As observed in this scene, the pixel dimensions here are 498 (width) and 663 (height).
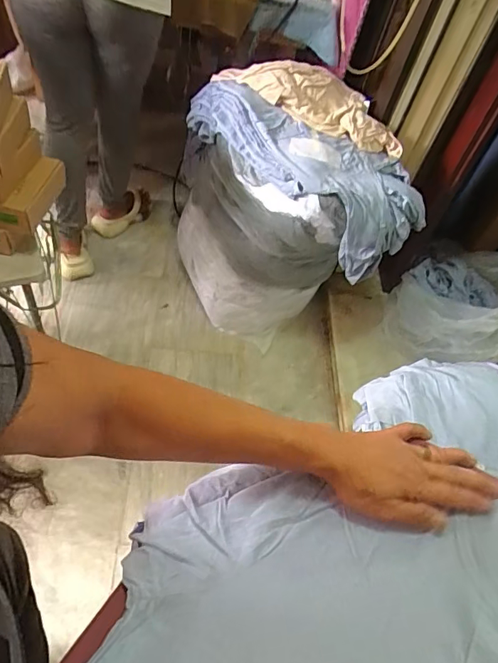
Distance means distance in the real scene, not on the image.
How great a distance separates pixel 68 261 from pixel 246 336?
0.645 meters

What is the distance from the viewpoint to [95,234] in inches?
69.14

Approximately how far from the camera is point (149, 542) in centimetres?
41.1

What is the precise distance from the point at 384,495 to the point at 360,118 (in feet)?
3.848

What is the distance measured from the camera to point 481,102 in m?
1.304

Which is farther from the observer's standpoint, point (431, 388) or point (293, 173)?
point (293, 173)

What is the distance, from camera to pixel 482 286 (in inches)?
67.39

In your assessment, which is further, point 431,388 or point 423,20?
point 423,20

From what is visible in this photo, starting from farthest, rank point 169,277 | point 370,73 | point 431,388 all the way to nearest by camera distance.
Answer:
point 169,277
point 370,73
point 431,388

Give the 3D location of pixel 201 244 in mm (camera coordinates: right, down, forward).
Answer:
(-163, -297, 1614)

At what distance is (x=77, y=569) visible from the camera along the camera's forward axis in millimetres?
1118

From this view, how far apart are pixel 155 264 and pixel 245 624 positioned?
1541 mm

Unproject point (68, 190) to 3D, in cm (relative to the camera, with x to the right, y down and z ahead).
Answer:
(-61.2, -47.8, 161.2)

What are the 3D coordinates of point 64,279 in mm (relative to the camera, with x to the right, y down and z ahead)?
(-625, -178, 1613)

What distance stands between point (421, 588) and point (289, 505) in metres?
0.128

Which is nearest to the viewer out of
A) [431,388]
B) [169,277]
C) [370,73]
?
[431,388]

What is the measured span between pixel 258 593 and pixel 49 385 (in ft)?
0.821

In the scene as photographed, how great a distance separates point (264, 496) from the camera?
44.2 cm

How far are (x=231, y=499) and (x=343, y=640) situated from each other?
5.60 inches

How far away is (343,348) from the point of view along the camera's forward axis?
166.8 cm

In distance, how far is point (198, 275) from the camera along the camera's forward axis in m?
1.608

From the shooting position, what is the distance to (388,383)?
0.849m

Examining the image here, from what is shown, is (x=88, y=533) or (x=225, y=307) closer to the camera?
(x=88, y=533)
